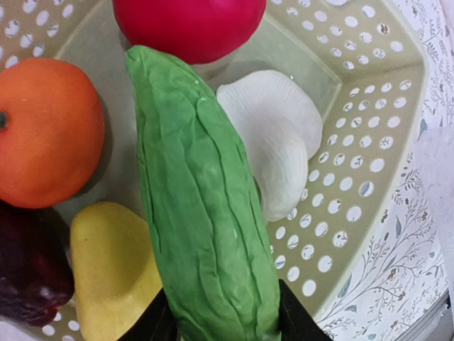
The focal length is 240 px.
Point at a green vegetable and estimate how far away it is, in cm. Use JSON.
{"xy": [210, 237], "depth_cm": 6.4}
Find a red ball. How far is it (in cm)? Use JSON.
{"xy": [199, 31], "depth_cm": 9.5}
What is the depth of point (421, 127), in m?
0.222
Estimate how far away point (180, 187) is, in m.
0.066
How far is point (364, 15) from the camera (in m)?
0.109
